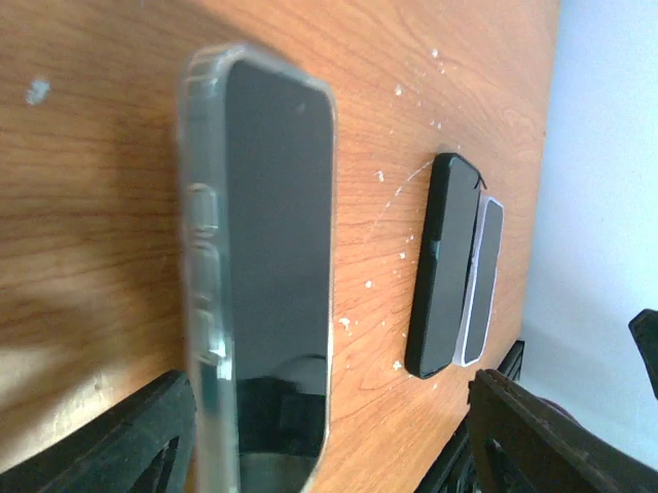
[request] How far does the camera sit from point (145, 39)?
[reply] Roughly 9.7 centimetres
[request] Estimate the distance between the camera and point (36, 420).
[reply] Roughly 8.7 centimetres
[request] What is the depth value of point (484, 80)?
[reply] Roughly 33.1 centimetres
[request] Could you estimate how much farther point (557, 359) is from the camera than point (132, 355)?
[reply] Roughly 58.8 centimetres
[request] Say the depth of point (79, 181).
[reply] Roughly 8.9 centimetres
[request] Say the depth of point (286, 184).
[reply] Roughly 12.0 centimetres
[request] Tell me how far it is between point (286, 184) and point (484, 80).
[reply] Roughly 28.3 centimetres
[request] What distance is there between point (145, 39) and point (79, 181)?
[reply] Roughly 3.8 centimetres
